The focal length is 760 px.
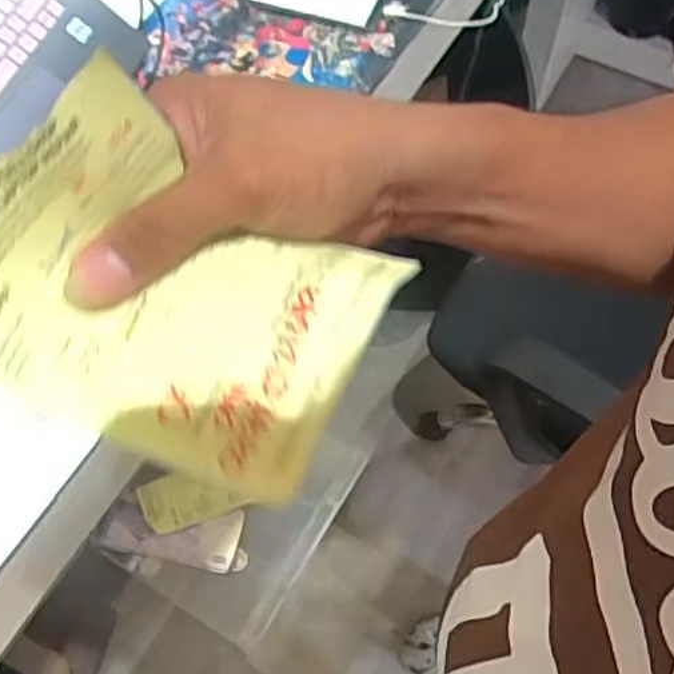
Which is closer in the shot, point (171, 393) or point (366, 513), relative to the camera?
point (171, 393)

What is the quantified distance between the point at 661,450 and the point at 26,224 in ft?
0.68

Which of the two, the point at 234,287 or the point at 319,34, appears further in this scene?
the point at 319,34

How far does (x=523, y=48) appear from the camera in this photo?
5.200ft

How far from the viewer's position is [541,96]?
5.941 ft

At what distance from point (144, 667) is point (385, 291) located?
1225 mm

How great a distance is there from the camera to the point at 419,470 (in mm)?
1412

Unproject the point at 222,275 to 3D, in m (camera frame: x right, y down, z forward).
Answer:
(-0.039, -0.021, 0.258)

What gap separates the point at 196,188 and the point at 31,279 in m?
0.06

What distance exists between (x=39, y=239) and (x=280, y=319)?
0.271ft

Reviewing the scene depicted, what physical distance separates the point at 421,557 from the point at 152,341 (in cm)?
118.1

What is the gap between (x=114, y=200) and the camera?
26.0 centimetres

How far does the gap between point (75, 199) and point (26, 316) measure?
4.2 centimetres

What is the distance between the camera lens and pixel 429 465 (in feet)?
4.62

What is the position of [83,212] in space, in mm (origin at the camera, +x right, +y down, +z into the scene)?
(-85, -42, 254)

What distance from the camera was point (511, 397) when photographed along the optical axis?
84.4cm

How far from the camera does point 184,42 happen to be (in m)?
0.93

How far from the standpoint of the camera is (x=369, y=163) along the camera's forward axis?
10.40 inches

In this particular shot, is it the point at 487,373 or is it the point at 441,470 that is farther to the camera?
the point at 441,470

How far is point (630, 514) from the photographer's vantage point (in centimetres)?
23.7

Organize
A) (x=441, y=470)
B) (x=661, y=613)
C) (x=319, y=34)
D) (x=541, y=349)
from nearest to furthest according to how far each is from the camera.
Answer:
(x=661, y=613) < (x=541, y=349) < (x=319, y=34) < (x=441, y=470)

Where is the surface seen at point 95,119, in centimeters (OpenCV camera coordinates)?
(-7.6, -6.8, 23.8)

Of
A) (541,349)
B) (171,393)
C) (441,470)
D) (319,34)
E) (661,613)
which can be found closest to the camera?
(661,613)
